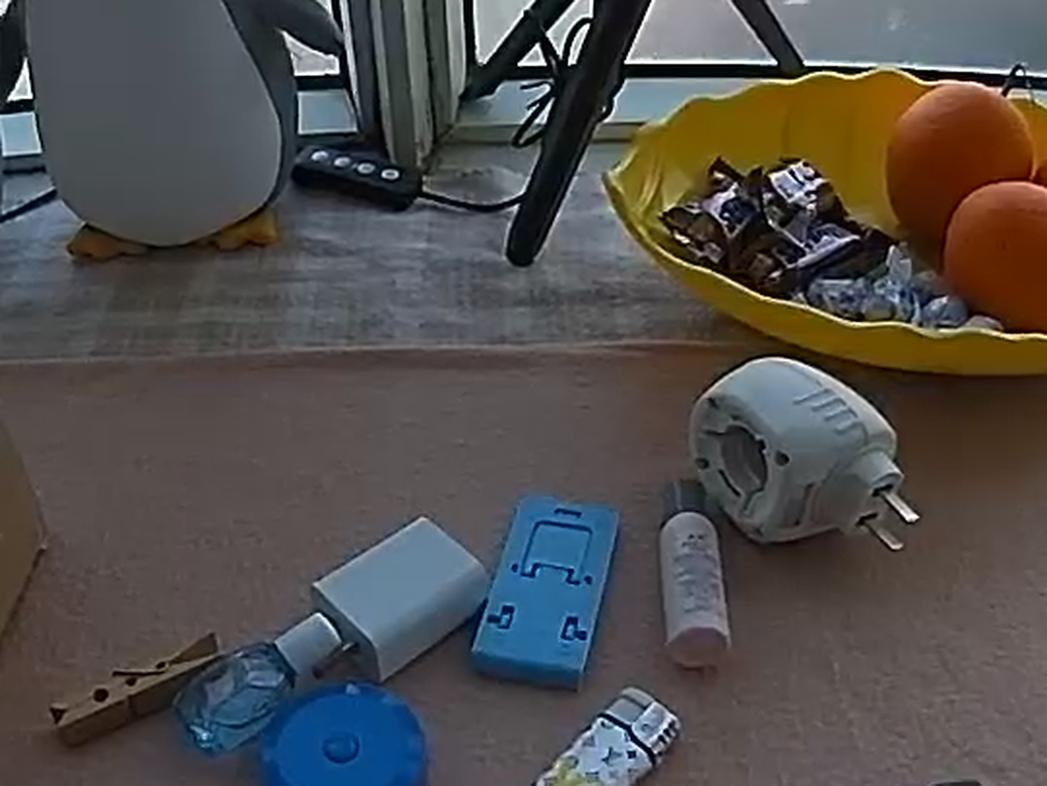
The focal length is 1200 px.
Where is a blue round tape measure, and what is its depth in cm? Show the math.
Pixel: (346, 757)
Endpoints: (263, 781), (425, 741)
Apparent size = sqrt((425 - 263)**2 + (781 - 741)**2) = 167 px
True size ~ 4.9 cm
Depth = focal length * true size / apparent size = 1200 * 4.9 / 167 = 35.2 cm
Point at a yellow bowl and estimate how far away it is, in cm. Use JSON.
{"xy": [830, 119], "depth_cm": 54.9}
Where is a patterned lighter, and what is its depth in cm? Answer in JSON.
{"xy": [636, 732], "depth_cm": 34.2}
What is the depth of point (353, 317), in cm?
52.1
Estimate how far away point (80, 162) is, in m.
0.54
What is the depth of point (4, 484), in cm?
39.5
